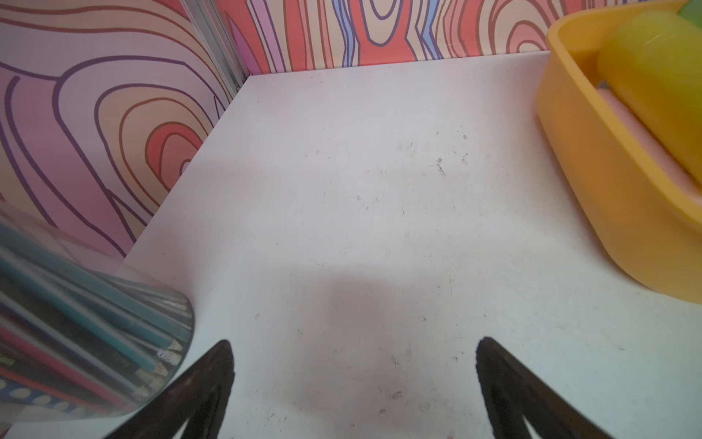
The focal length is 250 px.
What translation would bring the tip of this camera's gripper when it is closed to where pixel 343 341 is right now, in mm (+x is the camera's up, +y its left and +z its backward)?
(-32, 6, -76)

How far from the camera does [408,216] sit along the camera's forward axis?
8.64 inches

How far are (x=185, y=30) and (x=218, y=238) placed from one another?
323 millimetres

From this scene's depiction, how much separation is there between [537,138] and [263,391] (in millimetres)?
316

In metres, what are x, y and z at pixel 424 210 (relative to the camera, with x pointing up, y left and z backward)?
(0.004, -0.065, -0.220)

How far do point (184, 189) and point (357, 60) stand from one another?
323 millimetres

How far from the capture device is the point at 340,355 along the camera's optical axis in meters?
0.167

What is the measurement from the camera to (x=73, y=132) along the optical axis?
24.6cm

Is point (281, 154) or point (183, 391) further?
point (281, 154)

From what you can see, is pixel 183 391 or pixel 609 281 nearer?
pixel 183 391

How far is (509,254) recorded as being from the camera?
0.613ft

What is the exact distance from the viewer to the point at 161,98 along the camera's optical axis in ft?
1.085

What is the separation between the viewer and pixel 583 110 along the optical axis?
6.68 inches

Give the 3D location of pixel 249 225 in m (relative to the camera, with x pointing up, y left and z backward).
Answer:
(-0.009, 0.101, -0.242)

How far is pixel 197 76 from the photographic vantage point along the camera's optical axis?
15.05 inches

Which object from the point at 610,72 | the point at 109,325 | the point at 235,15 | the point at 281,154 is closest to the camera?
the point at 109,325

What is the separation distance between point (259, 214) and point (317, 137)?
0.383ft

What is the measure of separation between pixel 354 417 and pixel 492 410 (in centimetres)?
9.5

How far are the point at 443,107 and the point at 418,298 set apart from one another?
22.4 cm

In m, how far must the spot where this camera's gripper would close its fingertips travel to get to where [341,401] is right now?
0.082

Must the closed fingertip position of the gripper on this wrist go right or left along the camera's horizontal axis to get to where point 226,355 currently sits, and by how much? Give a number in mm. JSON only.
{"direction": "left", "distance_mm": 48}

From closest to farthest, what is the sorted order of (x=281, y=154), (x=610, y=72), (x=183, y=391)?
(x=183, y=391) < (x=610, y=72) < (x=281, y=154)

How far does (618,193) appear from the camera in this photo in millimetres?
149

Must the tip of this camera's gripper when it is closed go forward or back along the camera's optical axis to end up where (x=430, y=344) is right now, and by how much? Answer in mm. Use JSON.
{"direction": "forward", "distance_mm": 67}

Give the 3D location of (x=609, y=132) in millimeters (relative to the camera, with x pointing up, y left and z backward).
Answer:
(46, -151, -143)

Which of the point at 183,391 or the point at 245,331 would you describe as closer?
the point at 183,391

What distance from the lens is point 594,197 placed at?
171mm
